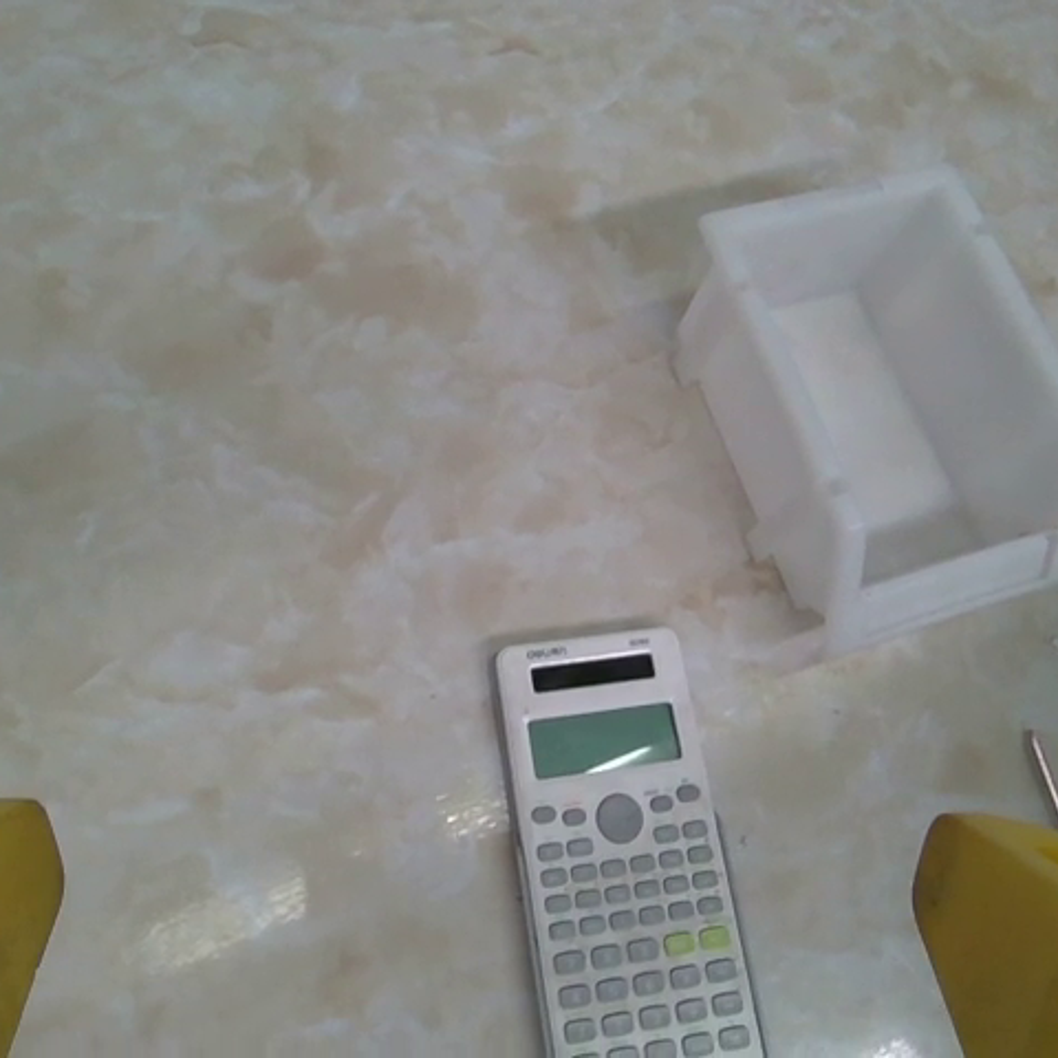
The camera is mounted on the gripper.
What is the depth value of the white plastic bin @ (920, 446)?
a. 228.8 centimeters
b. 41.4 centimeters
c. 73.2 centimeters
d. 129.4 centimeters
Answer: b
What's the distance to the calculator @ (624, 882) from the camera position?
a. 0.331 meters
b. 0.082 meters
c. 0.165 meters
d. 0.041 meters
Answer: a
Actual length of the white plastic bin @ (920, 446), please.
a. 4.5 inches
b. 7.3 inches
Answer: b
